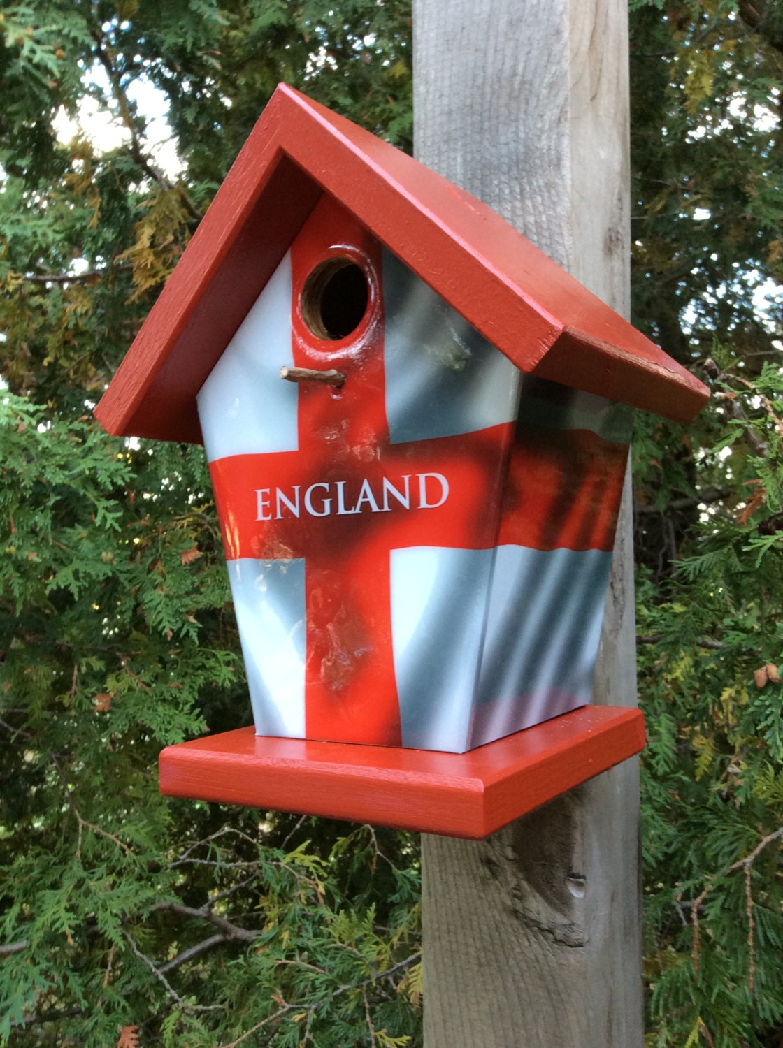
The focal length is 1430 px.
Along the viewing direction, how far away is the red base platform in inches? 19.0 inches
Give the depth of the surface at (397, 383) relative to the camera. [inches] 21.3 inches
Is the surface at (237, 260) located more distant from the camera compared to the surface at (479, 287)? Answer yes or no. yes
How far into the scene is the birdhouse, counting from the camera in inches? 21.2 inches
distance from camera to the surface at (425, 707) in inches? 20.8 inches
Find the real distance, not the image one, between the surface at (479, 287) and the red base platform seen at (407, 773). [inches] 6.6 inches
